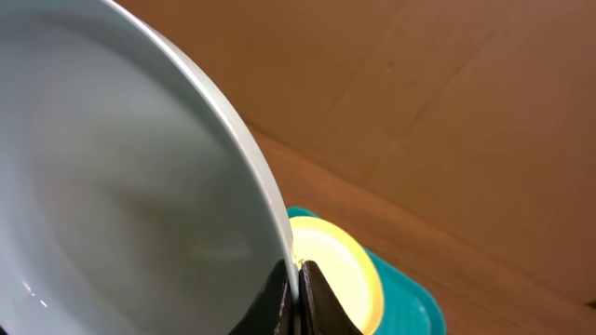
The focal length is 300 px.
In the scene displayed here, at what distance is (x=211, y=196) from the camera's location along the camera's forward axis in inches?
3.95

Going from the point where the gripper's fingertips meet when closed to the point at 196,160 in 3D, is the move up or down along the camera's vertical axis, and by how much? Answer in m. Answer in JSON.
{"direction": "up", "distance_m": 0.037}

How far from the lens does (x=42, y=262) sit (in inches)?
5.50

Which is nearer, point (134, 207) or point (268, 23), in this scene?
point (134, 207)

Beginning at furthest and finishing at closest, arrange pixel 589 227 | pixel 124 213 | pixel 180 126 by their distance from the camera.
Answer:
pixel 589 227 → pixel 124 213 → pixel 180 126

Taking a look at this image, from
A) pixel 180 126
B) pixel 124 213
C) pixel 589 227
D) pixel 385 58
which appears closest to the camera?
pixel 180 126

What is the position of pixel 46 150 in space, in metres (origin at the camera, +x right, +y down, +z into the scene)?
(-0.097, -0.006, 0.116)

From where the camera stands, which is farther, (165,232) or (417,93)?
(417,93)

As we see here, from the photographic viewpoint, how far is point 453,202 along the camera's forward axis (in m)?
0.650

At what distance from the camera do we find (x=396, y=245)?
565 mm

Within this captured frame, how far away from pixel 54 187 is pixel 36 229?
1.16 inches

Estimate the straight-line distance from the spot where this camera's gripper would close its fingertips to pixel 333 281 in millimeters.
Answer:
363

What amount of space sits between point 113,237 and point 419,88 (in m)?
0.530

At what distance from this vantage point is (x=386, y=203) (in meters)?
0.650

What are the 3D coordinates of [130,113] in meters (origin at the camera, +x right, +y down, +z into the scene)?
(-0.055, -0.018, 0.100)

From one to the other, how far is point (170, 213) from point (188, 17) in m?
0.531

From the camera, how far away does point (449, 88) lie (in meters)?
0.523

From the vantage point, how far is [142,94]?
95 mm

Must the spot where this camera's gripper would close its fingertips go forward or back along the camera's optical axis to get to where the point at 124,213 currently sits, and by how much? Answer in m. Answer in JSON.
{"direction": "forward", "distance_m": 0.024}

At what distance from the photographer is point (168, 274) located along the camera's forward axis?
12.2cm

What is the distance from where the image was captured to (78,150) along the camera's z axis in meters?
0.112

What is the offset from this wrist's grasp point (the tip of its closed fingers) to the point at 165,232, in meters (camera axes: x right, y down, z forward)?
(-0.050, -0.010, 0.021)

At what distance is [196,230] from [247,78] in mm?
510

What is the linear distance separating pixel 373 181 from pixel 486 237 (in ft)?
0.984

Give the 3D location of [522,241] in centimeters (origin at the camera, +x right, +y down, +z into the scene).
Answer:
(51.6, 17.0, 67.7)

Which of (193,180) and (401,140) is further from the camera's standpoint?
(401,140)

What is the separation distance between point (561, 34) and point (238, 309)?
0.599 m
